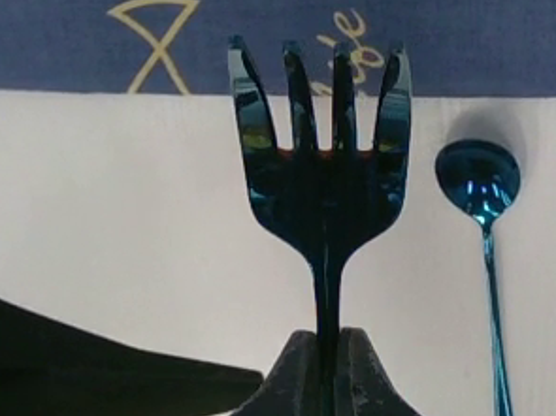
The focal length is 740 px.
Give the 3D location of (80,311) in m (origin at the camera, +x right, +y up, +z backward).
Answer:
(-0.127, -0.068, -0.491)

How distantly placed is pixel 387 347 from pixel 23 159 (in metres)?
0.239

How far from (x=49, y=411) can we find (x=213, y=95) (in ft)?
0.744

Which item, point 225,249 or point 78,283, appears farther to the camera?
point 78,283

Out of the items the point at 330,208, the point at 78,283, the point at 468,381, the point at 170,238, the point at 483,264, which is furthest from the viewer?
the point at 78,283

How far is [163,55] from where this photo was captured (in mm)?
382

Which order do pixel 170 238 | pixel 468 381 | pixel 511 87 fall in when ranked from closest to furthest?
pixel 511 87
pixel 468 381
pixel 170 238

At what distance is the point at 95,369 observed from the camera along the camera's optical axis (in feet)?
0.564

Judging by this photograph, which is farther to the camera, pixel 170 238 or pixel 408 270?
pixel 170 238

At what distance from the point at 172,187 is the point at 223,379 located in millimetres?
241

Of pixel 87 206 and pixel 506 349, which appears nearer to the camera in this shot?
pixel 506 349

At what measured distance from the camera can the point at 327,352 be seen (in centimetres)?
12.5

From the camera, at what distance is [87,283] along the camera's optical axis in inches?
18.79

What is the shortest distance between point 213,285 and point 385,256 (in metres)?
0.109

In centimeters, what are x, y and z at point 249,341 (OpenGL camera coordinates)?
(-1.6, -8.2, -45.3)

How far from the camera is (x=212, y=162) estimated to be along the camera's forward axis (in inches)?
15.89

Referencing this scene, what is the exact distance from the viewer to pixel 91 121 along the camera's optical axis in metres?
0.419

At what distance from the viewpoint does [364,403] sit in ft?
0.324

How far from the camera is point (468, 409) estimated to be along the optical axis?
419mm

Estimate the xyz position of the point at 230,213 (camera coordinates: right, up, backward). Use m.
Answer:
(-0.025, -0.003, -0.414)

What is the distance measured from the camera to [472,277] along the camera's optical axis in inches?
14.92

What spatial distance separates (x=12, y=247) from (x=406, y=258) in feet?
0.839

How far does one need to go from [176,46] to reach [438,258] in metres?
0.172
